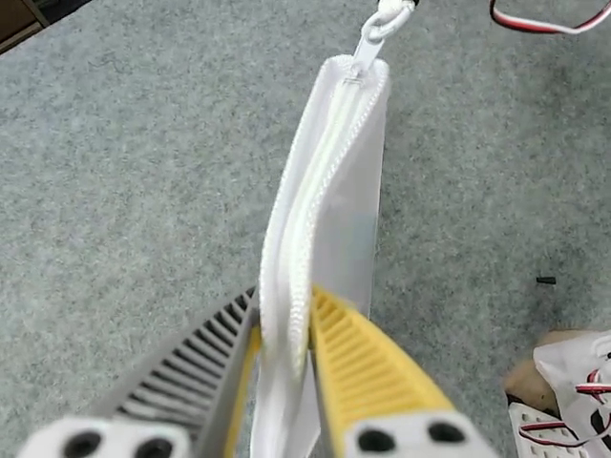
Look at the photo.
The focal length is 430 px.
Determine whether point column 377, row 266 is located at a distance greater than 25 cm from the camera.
yes
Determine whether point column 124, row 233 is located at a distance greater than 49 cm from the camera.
no
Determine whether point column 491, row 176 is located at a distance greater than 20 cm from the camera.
yes
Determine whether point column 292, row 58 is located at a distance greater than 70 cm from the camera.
no
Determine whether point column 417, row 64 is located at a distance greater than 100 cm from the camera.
no
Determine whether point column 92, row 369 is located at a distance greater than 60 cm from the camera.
no
